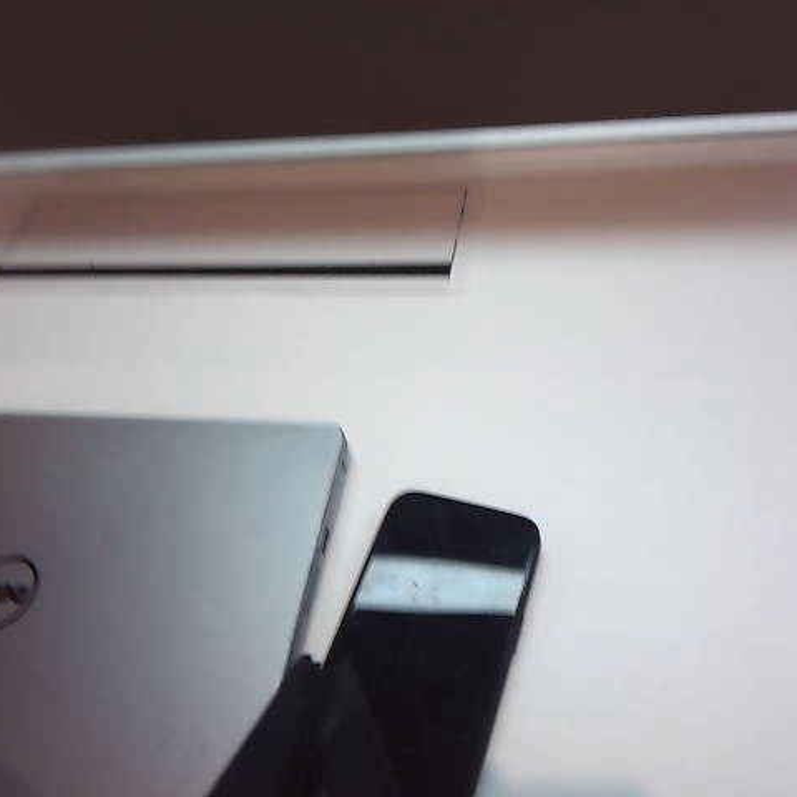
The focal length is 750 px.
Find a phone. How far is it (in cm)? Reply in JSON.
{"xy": [427, 635], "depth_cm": 34.3}
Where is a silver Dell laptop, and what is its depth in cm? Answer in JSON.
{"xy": [83, 588], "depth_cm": 38.4}
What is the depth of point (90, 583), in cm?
38.5
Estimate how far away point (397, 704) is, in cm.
32.5
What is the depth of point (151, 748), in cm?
32.6
